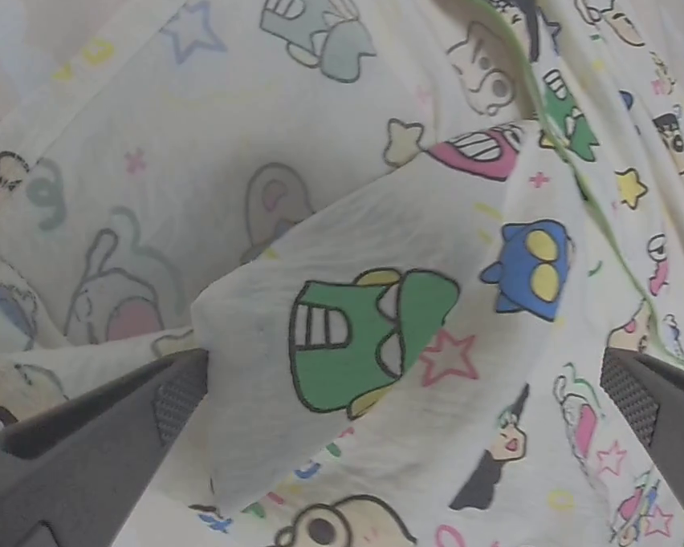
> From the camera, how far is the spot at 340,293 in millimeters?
112 mm
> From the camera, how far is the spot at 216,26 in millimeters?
121 mm
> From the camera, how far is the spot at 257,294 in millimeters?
108 mm
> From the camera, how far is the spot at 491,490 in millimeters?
166 mm
